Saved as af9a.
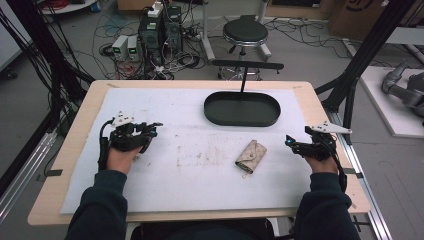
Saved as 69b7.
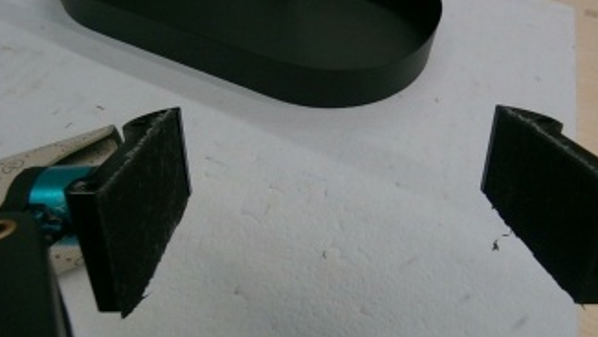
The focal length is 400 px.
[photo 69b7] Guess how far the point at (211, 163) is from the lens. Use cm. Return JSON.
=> {"result_cm": 21.1}
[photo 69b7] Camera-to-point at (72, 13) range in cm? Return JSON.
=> {"result_cm": 27.6}
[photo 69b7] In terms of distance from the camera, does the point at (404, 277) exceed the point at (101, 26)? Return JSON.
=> {"result": false}
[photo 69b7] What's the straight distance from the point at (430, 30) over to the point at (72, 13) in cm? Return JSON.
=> {"result_cm": 24.9}
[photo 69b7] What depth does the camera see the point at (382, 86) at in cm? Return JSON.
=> {"result_cm": 23.4}
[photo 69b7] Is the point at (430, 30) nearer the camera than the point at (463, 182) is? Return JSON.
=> {"result": false}
